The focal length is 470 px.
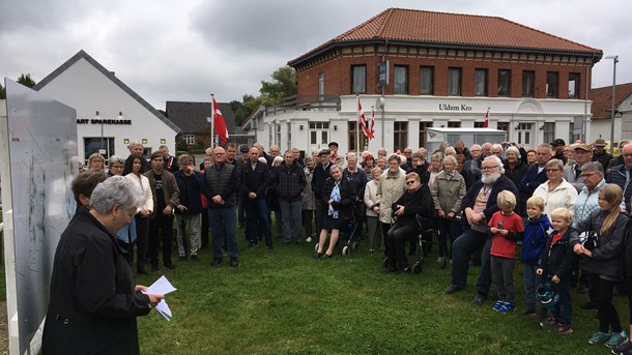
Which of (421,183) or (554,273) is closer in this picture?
(554,273)

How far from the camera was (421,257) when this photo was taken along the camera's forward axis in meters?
7.67

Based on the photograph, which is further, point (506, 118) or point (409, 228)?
point (506, 118)

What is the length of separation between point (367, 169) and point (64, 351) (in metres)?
7.75

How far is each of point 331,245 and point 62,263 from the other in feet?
20.9

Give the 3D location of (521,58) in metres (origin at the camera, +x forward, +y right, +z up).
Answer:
(32.06, 13.99, 8.10)

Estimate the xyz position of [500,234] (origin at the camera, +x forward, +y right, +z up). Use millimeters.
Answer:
(5910, 2319, -714)

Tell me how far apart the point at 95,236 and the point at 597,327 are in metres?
5.43

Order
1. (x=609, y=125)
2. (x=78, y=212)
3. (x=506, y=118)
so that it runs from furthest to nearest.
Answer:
(x=609, y=125)
(x=506, y=118)
(x=78, y=212)

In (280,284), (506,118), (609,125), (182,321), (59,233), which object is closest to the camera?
(59,233)

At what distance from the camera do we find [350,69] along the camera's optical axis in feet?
98.4

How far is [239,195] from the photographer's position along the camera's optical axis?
34.0ft

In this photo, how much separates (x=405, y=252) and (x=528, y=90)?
2868cm

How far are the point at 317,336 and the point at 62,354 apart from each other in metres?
2.99

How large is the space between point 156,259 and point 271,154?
5251mm

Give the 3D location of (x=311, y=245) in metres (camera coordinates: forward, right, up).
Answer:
(9.79, -0.10, -1.42)

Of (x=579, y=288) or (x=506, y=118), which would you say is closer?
(x=579, y=288)

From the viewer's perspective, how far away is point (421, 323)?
5539 mm

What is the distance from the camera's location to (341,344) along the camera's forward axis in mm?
5020

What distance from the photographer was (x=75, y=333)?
2721 mm

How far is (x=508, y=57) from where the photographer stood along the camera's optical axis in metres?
31.9

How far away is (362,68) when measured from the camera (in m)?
30.0

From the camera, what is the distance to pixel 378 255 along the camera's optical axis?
8.85m
